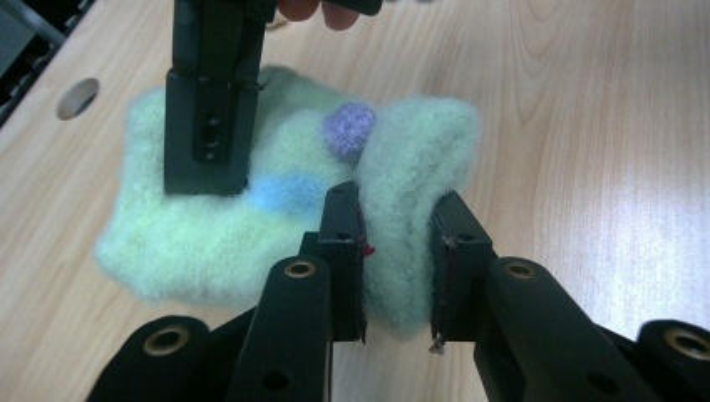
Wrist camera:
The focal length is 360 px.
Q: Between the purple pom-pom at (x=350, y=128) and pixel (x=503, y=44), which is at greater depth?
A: Farther: pixel (x=503, y=44)
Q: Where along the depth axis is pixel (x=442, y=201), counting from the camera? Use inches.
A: The depth is 3.4 in.
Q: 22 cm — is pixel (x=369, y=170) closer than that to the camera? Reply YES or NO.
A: YES
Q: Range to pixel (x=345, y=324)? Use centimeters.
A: Around 7.6 cm.
